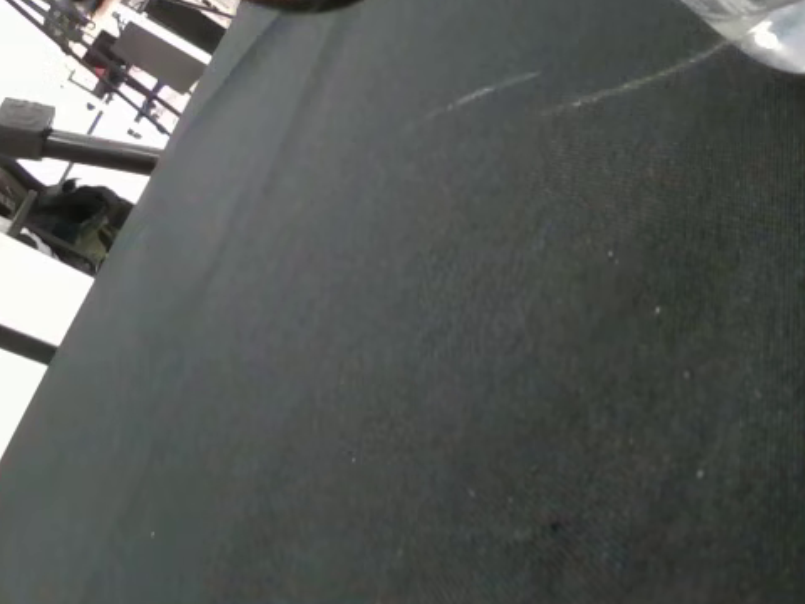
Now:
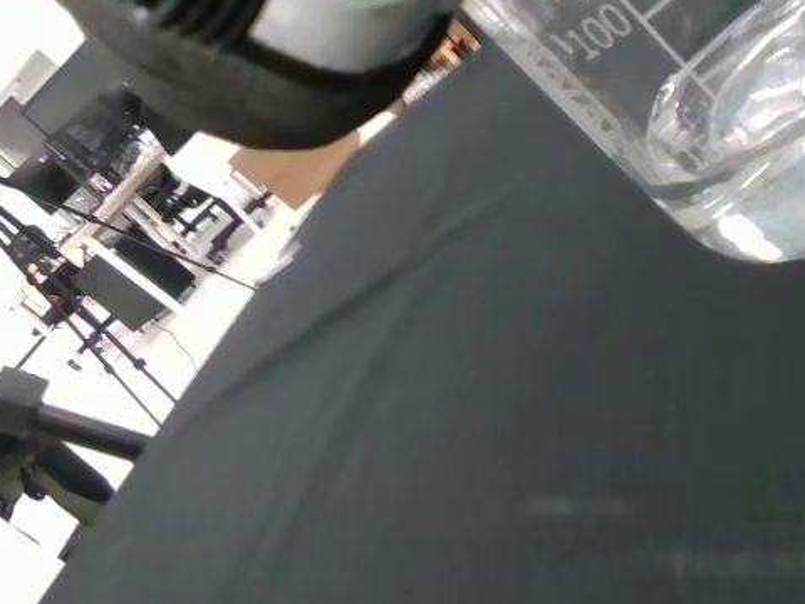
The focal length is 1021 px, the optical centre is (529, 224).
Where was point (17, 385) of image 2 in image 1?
[21, 112]
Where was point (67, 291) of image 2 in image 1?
[111, 62]
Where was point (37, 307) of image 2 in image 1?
[86, 82]
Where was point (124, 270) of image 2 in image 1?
[160, 33]
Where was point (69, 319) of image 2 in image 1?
[119, 90]
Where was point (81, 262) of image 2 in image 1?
[116, 31]
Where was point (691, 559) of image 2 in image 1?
[589, 97]
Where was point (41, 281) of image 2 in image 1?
[81, 54]
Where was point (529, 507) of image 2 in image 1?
[456, 102]
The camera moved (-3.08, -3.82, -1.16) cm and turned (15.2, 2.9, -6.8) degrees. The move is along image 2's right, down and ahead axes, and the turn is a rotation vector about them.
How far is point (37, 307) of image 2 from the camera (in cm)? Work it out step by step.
Same point in image 1: (86, 82)
Lens distortion: small
Corrected for the turn = (86, 82) rotated by (-15.2, -2.9, 6.8) degrees = (31, 298)
Parallax in y = 298 − 307 = -9 px, too small to triangulate
Depth ≈ 630.8 cm
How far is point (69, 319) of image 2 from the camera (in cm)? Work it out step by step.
Same point in image 1: (119, 90)
Lens distortion: small
Corrected for the turn = (119, 90) rotated by (-15.2, -2.9, 6.8) degrees = (63, 310)
Parallax in y = 310 − 319 = -9 px, too small to triangulate
Depth ≈ 606.2 cm
